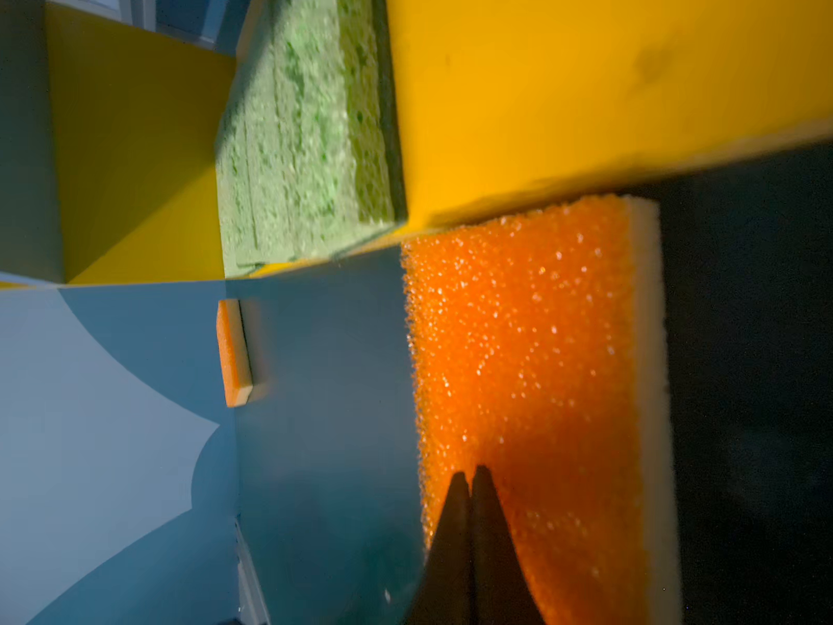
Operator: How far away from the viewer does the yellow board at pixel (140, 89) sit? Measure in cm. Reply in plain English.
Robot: It's about 28.5 centimetres away.
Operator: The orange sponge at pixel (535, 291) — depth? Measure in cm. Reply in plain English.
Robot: Approximately 7.8 centimetres.
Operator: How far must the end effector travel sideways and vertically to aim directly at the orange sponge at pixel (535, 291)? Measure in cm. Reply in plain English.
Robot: The move is 1.7 centimetres to the right and 5.1 centimetres up.
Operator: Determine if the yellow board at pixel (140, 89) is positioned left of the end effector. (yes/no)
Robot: Yes
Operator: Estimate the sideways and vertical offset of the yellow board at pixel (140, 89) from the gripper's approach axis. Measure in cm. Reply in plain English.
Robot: The in-plane displacement from the gripper axis to the yellow board at pixel (140, 89) amounts to 26.2 centimetres to the left and 9.3 centimetres up.
